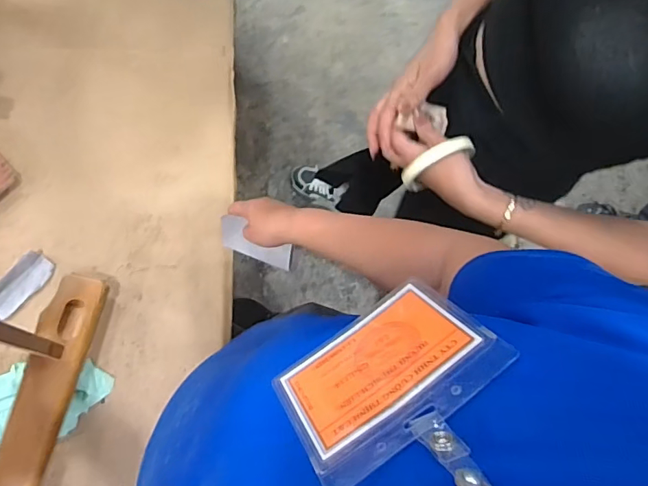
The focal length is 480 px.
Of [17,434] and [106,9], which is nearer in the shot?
[17,434]

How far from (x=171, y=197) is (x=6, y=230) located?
26.0 cm

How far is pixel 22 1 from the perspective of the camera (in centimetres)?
79.1

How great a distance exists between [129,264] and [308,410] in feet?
1.985

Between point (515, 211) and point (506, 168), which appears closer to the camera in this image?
point (515, 211)

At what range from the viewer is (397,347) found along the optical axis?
0.246 metres

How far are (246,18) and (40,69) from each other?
91.0 centimetres

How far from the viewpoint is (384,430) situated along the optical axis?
8.33 inches

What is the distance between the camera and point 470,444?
0.189m

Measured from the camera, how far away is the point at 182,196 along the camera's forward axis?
0.780 meters

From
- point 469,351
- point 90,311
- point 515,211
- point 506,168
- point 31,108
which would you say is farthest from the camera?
point 31,108

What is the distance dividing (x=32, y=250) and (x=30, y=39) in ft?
1.152

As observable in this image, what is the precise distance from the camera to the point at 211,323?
30.21 inches

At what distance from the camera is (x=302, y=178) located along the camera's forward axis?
145.1 centimetres

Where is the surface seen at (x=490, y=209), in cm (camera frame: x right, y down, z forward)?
(17.6, -3.4, 53.0)

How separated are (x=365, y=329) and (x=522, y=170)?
0.389 meters

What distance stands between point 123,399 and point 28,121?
0.472 metres

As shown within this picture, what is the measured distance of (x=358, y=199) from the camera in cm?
138.6

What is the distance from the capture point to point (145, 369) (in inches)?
29.14

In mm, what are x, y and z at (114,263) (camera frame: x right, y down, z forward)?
(-337, 33, 754)

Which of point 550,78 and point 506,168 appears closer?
point 550,78

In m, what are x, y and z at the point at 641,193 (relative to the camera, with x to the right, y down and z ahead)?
(1.030, -0.155, 1.659)

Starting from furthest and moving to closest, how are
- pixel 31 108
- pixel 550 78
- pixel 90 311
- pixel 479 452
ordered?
pixel 31 108 > pixel 90 311 > pixel 550 78 > pixel 479 452
